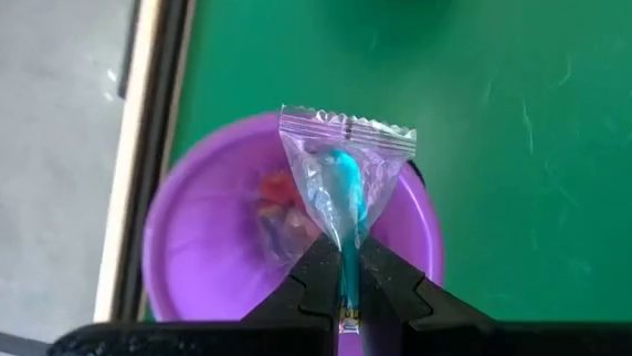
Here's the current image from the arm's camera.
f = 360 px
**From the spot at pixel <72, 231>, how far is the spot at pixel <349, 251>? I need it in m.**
1.402 m

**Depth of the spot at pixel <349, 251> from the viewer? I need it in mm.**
91 mm

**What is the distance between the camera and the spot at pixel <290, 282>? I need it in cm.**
7.1 cm

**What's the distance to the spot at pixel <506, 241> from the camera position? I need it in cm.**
33.3 cm

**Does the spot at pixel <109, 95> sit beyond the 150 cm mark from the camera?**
no

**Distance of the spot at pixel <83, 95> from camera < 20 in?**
no

